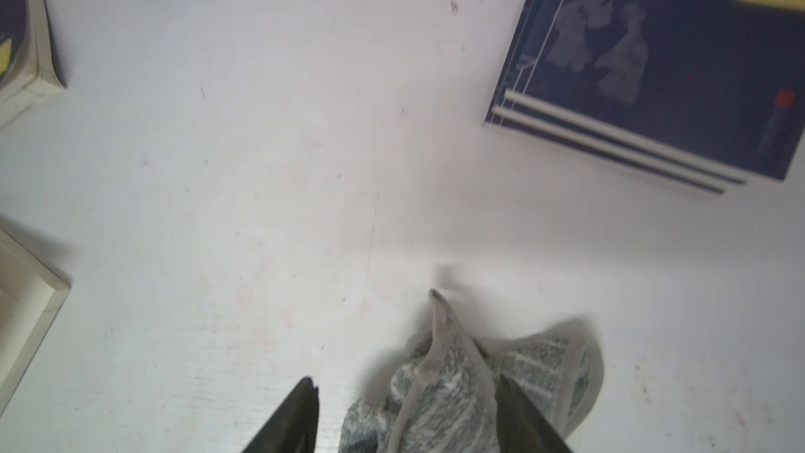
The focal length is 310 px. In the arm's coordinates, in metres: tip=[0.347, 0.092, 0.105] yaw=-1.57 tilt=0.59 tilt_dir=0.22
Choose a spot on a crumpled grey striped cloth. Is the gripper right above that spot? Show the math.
Crumpled grey striped cloth: pixel (448, 403)
Where the gripper would land: (421, 328)
Gap right in the picture ≈ 0.015 m
Gap up in the picture ≈ -0.019 m
Picture right, in the arm's axes = (cos(yaw), sin(yaw)) = (cos(-1.57), sin(-1.57)) = (0.001, -1.000)
Picture up, in the arm's axes = (-sin(yaw), cos(yaw)) = (1.000, 0.001)
Move = gap right × picture right + gap up × picture up = 0.015 × (0.001, -1.000) + (-0.019) × (1.000, 0.001) = (-0.019, -0.015) m
New position = tip + move = (0.347, 0.092) + (-0.019, -0.015) = (0.328, 0.077) m
Distance to move = √((-0.019)² + (-0.015)²) = 0.024 m
Lined up (within 0.02 m)? 0.024 ≥ 0.02, so no
